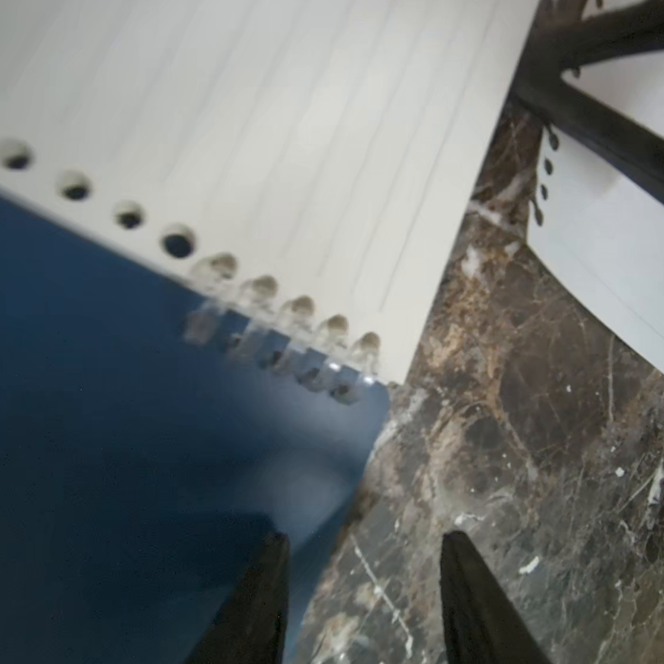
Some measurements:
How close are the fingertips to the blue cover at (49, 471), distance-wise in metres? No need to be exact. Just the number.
0.07
